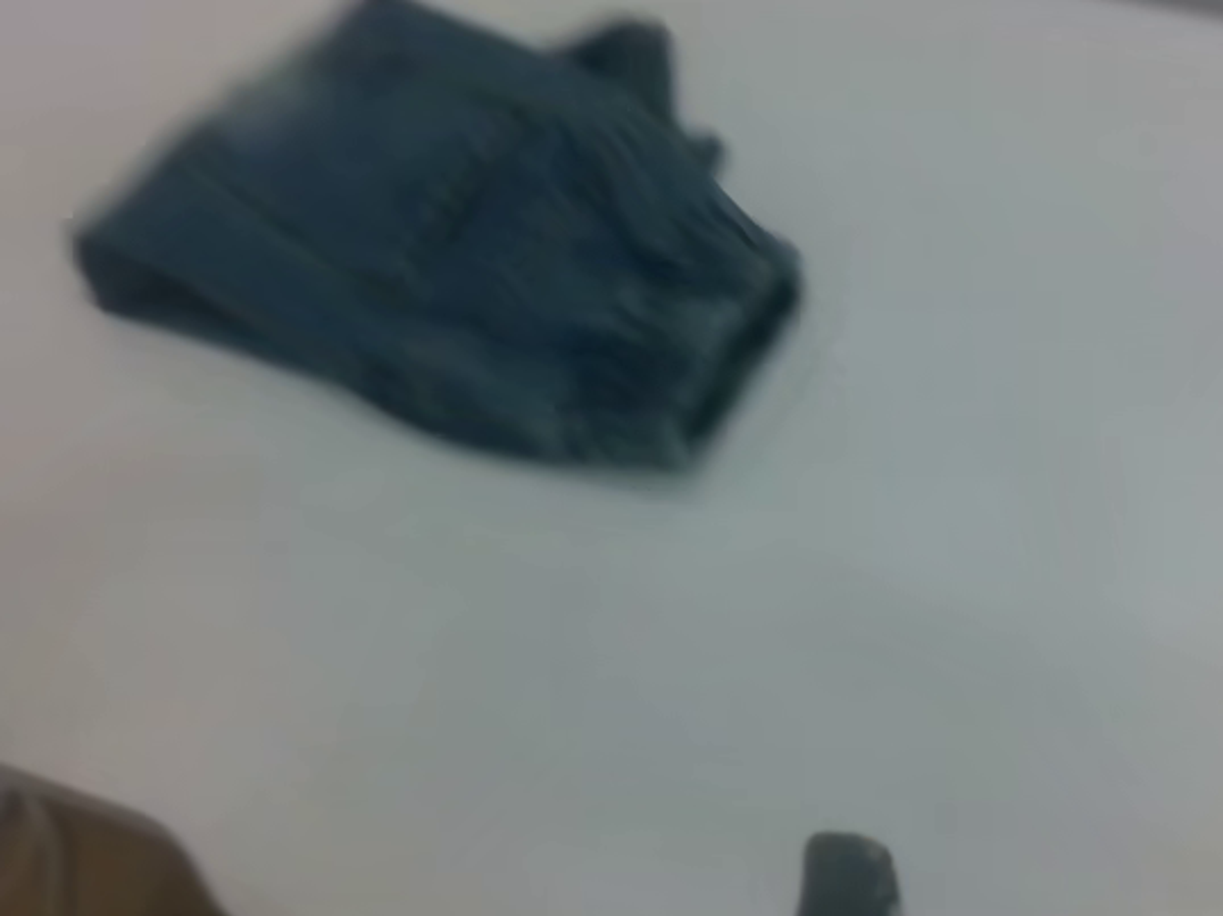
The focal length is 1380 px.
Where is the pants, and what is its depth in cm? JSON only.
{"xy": [453, 251], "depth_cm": 57.5}
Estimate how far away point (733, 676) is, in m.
0.491
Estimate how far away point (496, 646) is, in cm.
49.7
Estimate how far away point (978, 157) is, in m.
0.665
